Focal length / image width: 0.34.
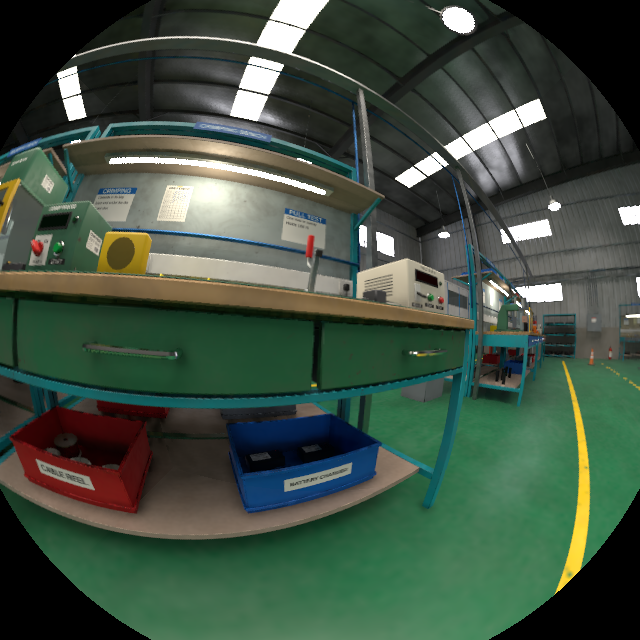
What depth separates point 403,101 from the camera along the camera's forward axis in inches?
146.94

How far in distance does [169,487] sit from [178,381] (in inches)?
23.77

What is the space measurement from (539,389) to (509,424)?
67.15 inches

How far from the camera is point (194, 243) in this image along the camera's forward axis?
86.2 centimetres

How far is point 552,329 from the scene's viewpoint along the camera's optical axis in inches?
196.77

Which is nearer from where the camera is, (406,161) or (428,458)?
(428,458)

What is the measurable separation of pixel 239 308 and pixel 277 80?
7.226 metres

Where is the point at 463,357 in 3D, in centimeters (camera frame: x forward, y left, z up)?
(61.9, -48.5, -12.7)

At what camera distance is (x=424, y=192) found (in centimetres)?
808.9

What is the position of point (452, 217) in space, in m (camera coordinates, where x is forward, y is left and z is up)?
(9.104, -6.965, 5.388)

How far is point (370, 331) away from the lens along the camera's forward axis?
411 millimetres

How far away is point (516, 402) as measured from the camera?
5.452 feet

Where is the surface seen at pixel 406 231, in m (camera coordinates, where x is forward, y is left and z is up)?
(10.964, -4.890, 5.003)

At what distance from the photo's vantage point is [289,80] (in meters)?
3.280

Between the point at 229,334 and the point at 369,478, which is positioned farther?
the point at 369,478

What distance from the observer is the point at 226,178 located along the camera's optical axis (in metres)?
0.903

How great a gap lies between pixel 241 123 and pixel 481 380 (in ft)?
29.260

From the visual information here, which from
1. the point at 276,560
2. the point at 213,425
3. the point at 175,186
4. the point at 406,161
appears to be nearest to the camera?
the point at 276,560

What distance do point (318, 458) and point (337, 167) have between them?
173.4cm

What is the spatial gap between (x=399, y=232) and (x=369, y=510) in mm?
12030

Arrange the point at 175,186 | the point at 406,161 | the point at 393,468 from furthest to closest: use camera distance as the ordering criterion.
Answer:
the point at 406,161
the point at 175,186
the point at 393,468

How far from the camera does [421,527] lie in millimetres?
503
